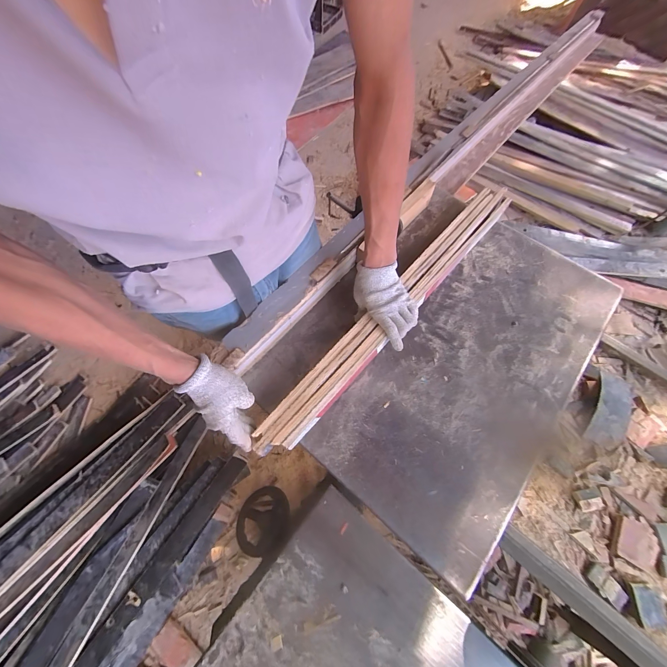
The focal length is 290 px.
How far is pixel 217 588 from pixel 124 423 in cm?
69.5

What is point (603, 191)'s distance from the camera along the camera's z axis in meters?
1.74

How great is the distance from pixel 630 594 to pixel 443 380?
0.44m

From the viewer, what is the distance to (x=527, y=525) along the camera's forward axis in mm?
502

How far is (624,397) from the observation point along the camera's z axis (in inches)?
24.08

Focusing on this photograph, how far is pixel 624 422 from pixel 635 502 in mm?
148

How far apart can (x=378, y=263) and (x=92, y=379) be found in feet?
4.78

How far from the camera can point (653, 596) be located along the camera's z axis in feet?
1.54

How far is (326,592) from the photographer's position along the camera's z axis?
425 mm

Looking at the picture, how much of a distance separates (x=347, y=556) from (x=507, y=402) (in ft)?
1.30

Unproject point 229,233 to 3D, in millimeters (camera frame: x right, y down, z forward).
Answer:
(-125, -120, 342)

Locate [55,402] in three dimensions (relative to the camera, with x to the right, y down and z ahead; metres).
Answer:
(-1.172, 0.290, 1.204)

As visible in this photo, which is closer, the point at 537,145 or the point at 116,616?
the point at 116,616

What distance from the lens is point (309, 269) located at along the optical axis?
23.84 inches

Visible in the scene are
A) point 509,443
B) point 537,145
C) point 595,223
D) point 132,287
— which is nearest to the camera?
point 132,287

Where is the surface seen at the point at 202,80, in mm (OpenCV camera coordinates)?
(-86, -166, 188)

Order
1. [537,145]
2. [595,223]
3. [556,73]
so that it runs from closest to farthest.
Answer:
[556,73] → [595,223] → [537,145]

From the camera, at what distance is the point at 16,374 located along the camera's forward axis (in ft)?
4.06

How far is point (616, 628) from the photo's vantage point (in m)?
0.44

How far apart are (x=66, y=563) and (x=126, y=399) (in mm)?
550

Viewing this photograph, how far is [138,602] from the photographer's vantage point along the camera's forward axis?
35.63 inches

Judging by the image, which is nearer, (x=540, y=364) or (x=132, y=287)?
(x=132, y=287)

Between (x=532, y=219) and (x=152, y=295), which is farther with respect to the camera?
(x=532, y=219)
